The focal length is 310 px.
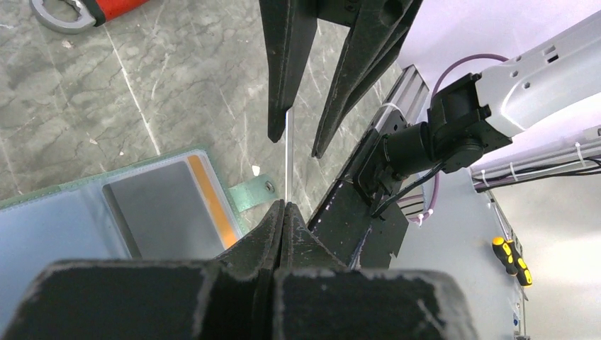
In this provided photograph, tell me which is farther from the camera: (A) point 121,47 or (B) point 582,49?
(B) point 582,49

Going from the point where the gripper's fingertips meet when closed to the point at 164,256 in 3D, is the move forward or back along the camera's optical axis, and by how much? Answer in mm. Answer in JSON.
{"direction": "forward", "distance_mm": 40}

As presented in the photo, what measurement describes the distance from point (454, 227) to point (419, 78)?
30.7cm

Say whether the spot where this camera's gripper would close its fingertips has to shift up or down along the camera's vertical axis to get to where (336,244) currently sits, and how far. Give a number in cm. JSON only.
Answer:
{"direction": "down", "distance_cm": 5.9}

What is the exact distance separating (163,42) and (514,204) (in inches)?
38.16

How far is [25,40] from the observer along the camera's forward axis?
0.609 feet

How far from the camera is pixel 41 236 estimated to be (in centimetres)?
15.5

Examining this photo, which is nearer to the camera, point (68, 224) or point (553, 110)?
point (68, 224)

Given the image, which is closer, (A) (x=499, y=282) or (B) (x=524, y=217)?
(A) (x=499, y=282)

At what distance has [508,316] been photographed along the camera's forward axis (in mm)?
589

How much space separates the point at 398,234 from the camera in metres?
0.400

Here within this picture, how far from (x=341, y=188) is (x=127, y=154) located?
0.724 feet

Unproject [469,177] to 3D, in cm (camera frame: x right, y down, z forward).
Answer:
(37.0, 1.2, 66.3)

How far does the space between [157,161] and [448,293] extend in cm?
22.0

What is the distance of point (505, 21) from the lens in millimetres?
516

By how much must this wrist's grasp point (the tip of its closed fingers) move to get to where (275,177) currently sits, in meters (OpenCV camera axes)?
(-0.017, -0.012, 0.140)

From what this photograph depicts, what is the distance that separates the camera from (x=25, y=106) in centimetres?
17.6

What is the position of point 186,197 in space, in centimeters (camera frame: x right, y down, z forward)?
(-7.7, 1.8, 20.6)

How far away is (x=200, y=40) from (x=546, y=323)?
1.413 m

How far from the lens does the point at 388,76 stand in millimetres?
535

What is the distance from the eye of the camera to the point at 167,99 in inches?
9.35

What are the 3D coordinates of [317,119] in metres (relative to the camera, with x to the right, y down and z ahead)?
(0.020, -0.062, 0.360)

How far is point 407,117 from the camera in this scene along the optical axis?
529 millimetres

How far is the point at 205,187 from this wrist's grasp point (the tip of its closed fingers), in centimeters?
9.2

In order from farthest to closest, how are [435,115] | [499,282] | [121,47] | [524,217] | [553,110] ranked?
[524,217], [499,282], [435,115], [553,110], [121,47]

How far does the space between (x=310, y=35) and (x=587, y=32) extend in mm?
254

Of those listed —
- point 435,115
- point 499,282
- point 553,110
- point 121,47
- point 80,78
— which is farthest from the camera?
point 499,282
